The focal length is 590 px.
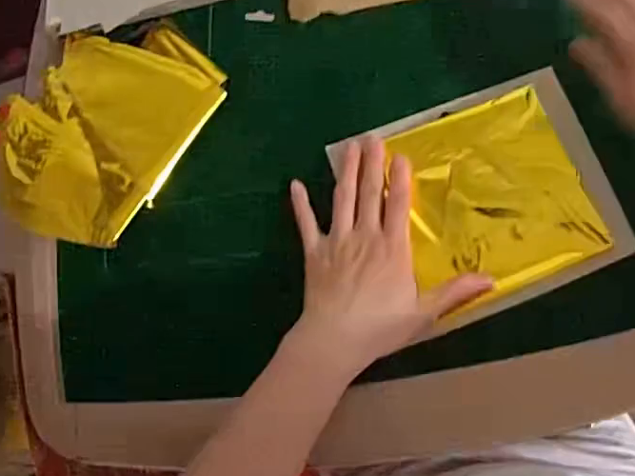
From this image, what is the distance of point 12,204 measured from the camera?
0.498 m

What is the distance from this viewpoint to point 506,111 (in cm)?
41.7

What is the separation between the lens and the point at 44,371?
462 mm

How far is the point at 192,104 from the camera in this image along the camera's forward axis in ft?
1.533

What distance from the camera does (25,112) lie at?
1.674 ft

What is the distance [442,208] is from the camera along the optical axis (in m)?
0.421

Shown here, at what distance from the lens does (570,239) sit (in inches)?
15.35
